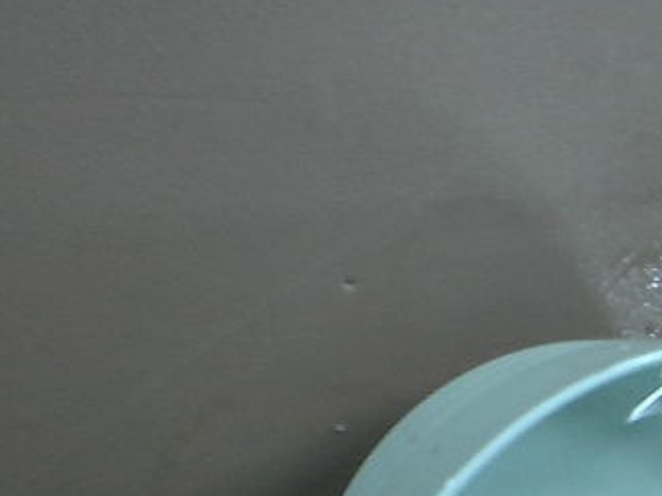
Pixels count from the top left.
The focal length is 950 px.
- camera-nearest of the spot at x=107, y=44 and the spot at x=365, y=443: the spot at x=107, y=44
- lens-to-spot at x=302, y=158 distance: 18.1 centimetres
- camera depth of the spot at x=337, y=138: 18.1 centimetres
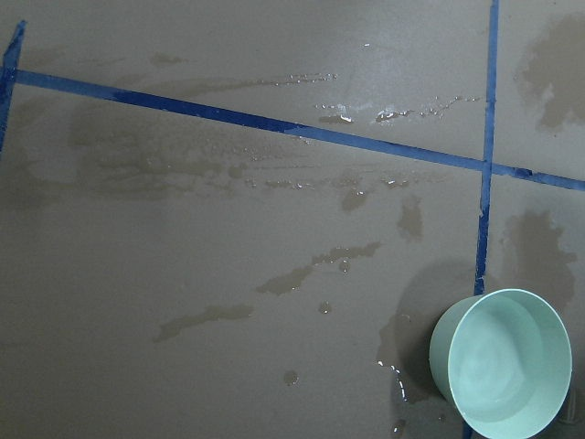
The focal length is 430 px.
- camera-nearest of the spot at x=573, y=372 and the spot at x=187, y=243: the spot at x=187, y=243
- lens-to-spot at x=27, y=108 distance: 29.5 centimetres
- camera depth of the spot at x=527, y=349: 37.4 centimetres
